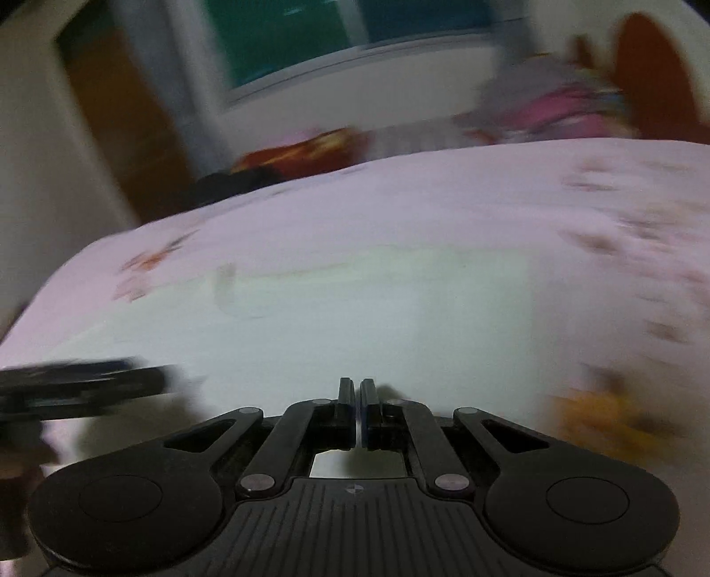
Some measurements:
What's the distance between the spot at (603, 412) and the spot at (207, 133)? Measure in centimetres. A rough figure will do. 206 centimetres
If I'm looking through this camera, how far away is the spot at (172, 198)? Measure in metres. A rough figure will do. 1.90 metres
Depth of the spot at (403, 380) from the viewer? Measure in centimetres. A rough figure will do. 17 centimetres
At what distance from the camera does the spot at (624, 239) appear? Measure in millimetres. 198 millimetres
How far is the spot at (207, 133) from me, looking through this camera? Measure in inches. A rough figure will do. 63 inches
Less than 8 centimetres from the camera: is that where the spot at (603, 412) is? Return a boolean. false
